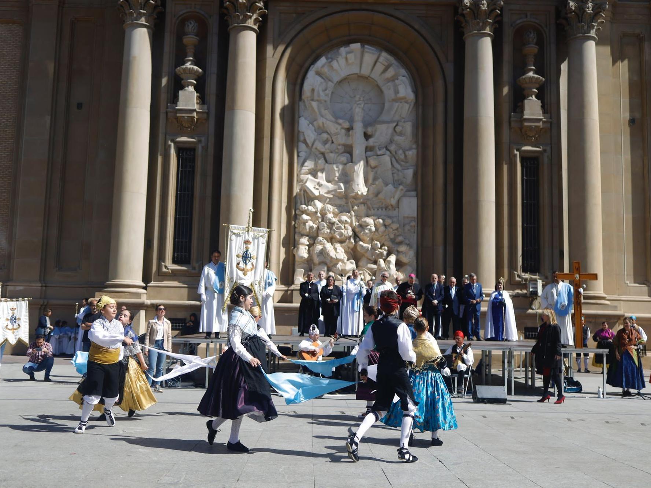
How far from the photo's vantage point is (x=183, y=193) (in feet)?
74.8

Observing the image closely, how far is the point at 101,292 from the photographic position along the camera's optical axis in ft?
69.9

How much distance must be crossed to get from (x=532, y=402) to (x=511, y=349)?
1236mm

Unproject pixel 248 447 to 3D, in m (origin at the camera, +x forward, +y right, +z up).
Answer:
(8.59, -0.94, -2.47)

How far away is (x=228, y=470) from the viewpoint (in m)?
7.16

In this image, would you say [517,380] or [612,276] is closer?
[517,380]

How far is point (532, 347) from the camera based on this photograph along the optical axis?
15077 mm

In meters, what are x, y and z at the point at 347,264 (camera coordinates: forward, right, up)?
(22.54, 0.71, -0.66)

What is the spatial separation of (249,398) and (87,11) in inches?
779

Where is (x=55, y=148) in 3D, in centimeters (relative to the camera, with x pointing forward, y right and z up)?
(2341, -893, 317)

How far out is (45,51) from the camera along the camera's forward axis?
23.5 m

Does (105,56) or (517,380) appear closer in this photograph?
(517,380)

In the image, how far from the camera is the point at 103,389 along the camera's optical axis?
387 inches

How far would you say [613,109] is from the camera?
78.1ft

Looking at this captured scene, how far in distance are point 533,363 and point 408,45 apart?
1222 cm

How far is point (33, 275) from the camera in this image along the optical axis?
22764 mm

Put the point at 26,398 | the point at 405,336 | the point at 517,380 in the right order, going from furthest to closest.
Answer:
the point at 517,380 > the point at 26,398 > the point at 405,336

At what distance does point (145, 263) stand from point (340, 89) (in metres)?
8.71

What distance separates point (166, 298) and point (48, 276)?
4.31 metres

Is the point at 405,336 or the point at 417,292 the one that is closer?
the point at 405,336

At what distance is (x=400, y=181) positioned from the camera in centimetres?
2351

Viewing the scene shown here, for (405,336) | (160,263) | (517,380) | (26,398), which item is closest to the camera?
(405,336)

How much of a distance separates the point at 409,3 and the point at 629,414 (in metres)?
15.5
